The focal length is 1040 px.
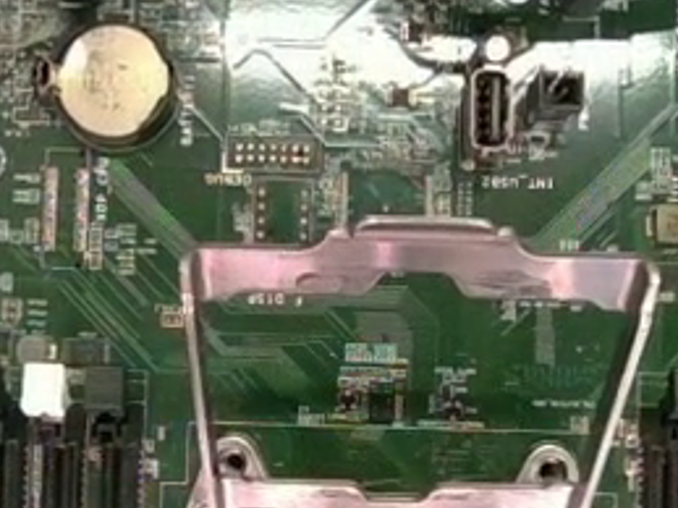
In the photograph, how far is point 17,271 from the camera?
18.4 cm

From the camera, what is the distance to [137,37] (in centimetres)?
18.4

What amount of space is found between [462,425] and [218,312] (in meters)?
0.047

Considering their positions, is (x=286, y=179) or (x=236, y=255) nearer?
(x=236, y=255)

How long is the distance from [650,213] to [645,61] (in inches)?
1.09

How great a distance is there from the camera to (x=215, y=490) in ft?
0.556

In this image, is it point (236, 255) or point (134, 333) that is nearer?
point (236, 255)

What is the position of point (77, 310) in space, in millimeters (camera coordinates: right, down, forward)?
(-46, 10, 183)

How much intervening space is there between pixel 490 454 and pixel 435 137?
0.057 metres

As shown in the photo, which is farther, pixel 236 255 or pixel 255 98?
pixel 255 98

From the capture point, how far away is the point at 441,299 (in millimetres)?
185

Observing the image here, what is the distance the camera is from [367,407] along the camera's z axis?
18.2 cm

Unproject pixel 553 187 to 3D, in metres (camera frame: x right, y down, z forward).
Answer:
(0.038, -0.012, 0.188)

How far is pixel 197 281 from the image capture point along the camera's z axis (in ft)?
0.439

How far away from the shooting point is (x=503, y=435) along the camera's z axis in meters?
0.182

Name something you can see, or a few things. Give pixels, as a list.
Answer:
- cpu cover (417, 260)

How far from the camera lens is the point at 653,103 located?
190mm
